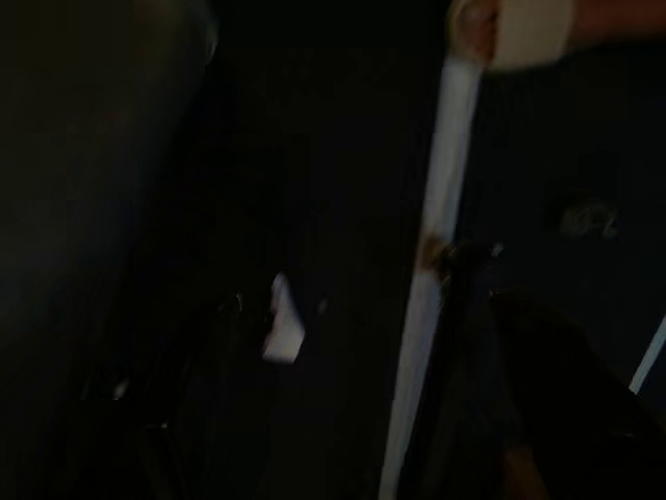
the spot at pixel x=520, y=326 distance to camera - 95 mm
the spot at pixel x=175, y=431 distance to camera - 69 mm
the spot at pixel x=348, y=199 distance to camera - 483 mm
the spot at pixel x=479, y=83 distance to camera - 438 mm
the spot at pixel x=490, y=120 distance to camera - 459 mm
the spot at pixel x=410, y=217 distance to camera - 498 mm
